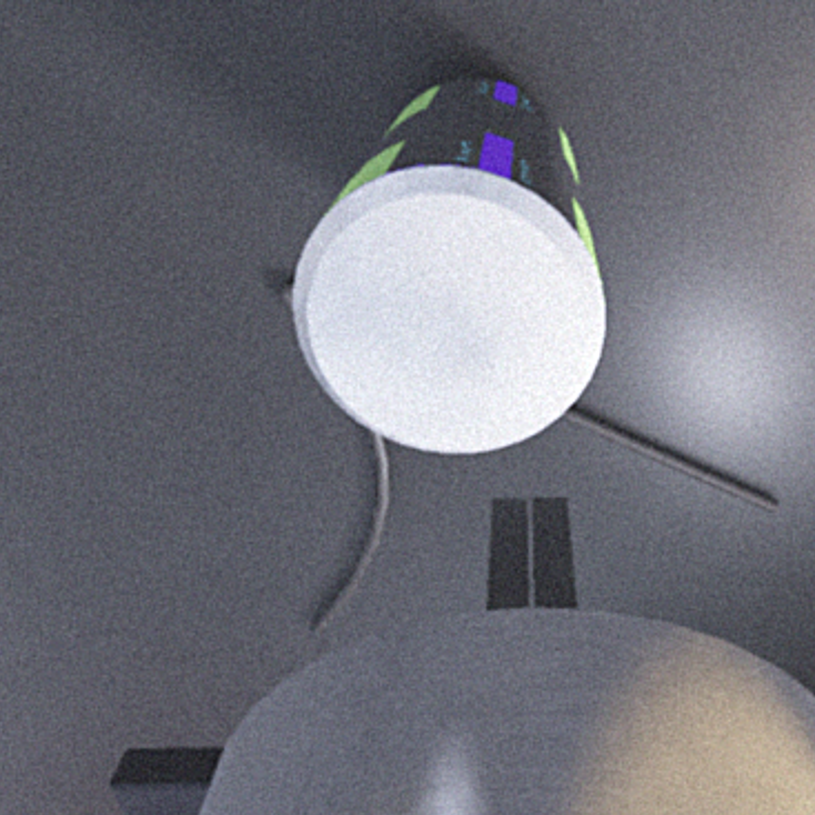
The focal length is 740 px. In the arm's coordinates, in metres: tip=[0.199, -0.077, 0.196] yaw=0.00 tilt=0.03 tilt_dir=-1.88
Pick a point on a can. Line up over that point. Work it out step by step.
Can: pixel (456, 276)
Going straight down, the gripper lands at: (528, 260)
Offset right in the image ≈ -0.014 m
Offset up in the image ≈ 0.042 m, after correcting for the viewing angle (in raw pixels, the point is below the landing spot)
Image right, in the arm's axes = (cos(yaw), sin(yaw)) = (cos(0.00), sin(0.00)) = (1.000, 0.000)
Image up, in the arm's axes = (-sin(yaw), cos(yaw)) = (0.000, 1.000)
Move = offset right × image right + offset up × image up = -0.014 × (1.000, 0.000) + 0.042 × (0.000, 1.000) = (-0.014, 0.042) m
New position = tip + move = (0.199, -0.077) + (-0.014, 0.042) = (0.185, -0.035) m
Length of the move = √((-0.014)² + 0.042²) = 0.044 m
Lined up before the move (within 0.02 m)? 0.044 ≥ 0.02, so no
